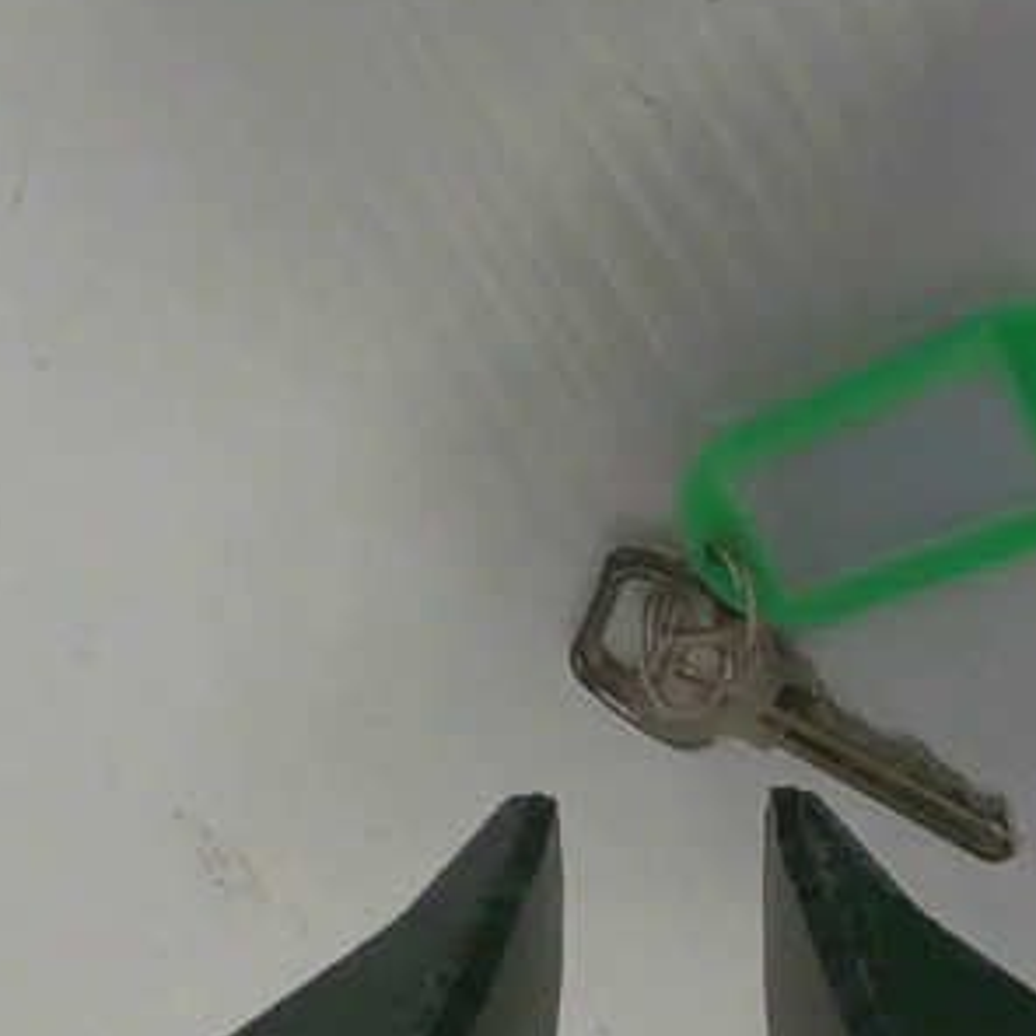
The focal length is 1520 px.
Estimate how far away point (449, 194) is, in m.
0.149
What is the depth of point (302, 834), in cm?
21.0
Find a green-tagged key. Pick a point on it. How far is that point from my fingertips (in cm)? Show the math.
Where the fingertips would meet: pixel (661, 817), depth ≈ 14.9 cm
Green-tagged key: pixel (964, 449), depth ≈ 14.0 cm
Forward = object depth − fingertip depth = 14.0 − 14.9 = -0.9 cm
Right of the fingertips ≈ 2.8 cm
Down from the fingertips ≈ -3.5 cm
Straight-line distance = √(forward² + right² + down²) = √((-0.9)² + 2.8² + (-3.5)²) = 4.6 cm
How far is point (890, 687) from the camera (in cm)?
15.8
